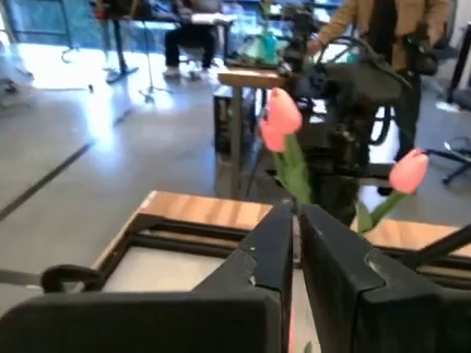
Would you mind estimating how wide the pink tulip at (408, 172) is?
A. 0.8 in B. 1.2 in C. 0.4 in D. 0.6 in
B.
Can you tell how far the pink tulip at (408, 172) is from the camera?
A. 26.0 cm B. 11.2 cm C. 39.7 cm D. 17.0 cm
C.
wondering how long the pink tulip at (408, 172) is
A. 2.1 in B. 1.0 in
A.
